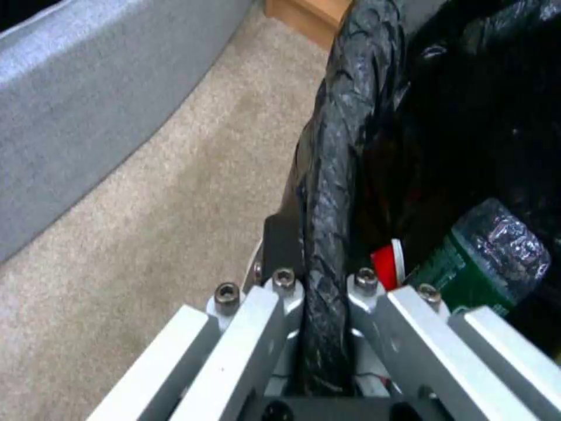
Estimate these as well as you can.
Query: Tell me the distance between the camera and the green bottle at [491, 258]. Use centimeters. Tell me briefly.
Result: Looks like 18.5 cm.
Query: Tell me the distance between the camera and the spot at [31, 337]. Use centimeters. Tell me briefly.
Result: Looks like 34.8 cm.
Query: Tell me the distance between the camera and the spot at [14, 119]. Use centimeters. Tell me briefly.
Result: Looks like 30.3 cm.
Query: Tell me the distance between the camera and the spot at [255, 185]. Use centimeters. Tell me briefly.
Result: Looks like 48.4 cm.
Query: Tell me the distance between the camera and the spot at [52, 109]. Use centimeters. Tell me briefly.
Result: Looks like 33.0 cm.
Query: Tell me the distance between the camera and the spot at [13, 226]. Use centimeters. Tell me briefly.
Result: Looks like 36.0 cm.
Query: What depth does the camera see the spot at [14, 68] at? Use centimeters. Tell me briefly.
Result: About 28.9 cm from the camera.
